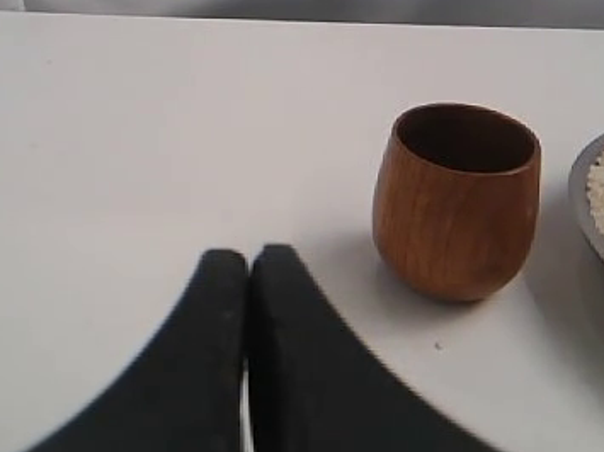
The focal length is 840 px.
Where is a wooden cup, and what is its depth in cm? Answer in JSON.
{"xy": [458, 180], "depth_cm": 35.7}
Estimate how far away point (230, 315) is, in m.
0.102
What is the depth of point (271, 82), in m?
0.604
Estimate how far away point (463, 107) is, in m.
0.409
